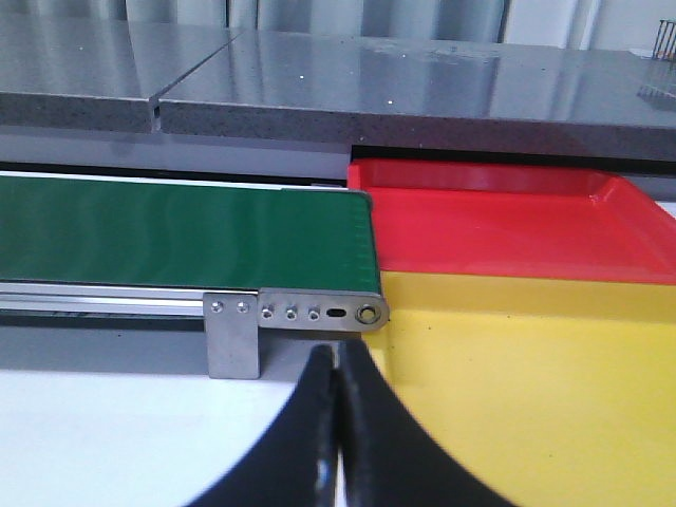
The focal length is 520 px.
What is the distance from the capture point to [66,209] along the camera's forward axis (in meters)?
0.397

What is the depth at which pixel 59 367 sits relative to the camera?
1.141 ft

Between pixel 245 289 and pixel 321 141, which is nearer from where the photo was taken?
pixel 245 289

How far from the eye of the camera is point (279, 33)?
108.8 cm

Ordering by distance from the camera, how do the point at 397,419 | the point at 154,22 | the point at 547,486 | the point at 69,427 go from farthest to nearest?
1. the point at 154,22
2. the point at 69,427
3. the point at 547,486
4. the point at 397,419

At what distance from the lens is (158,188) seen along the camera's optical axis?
1.435 feet

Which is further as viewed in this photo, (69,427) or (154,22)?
(154,22)

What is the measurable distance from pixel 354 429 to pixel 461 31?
4.018 ft

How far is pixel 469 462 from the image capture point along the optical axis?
0.978ft

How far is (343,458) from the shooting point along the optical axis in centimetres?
9.9

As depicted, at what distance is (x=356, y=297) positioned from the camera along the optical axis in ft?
1.038

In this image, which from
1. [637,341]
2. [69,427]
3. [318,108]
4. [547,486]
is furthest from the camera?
[318,108]

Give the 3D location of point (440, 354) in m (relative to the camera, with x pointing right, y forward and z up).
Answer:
(0.076, 0.375, -0.081)

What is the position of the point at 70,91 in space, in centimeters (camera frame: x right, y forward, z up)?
(-29.7, 58.9, 16.8)

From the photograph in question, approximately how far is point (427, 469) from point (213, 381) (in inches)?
11.73

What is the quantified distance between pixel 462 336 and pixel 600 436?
110mm

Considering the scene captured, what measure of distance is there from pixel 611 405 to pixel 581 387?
0.020 meters

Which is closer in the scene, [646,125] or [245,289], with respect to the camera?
[245,289]

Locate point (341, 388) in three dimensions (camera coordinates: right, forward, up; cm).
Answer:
(0.1, 9.4, -2.6)

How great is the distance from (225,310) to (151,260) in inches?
2.52

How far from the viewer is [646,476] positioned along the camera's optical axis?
295 mm

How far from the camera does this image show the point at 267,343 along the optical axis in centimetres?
38.0

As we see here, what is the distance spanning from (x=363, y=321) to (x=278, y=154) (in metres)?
0.339
